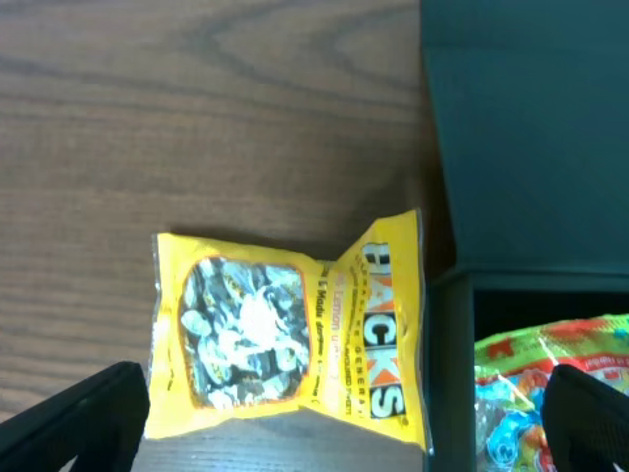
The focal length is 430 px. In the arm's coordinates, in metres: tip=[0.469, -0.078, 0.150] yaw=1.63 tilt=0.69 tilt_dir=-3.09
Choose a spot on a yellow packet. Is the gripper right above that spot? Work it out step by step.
Yellow packet: at (287, 329)
Going straight down, the gripper lands at: (336, 358)
Offset right in the image: about -0.025 m
Offset up in the image: about 0.015 m
Image right, in the arm's axes = (cos(yaw), sin(yaw)) = (cos(1.63), sin(1.63)) = (-0.059, 0.998)
Image up, in the arm's axes = (-sin(yaw), cos(yaw)) = (-0.998, -0.059)
Move = offset right * image right + offset up * image up = -0.025 * (-0.059, 0.998) + 0.015 * (-0.998, -0.059) = (-0.013, -0.026) m
Target = tip + move = (0.469, -0.078) + (-0.013, -0.026) = (0.456, -0.104) m
Length of the move = sqrt((-0.013)^2 + (-0.026)^2) = 0.029 m
Lined up (within 0.02 m)? 0.029 >= 0.02, so no
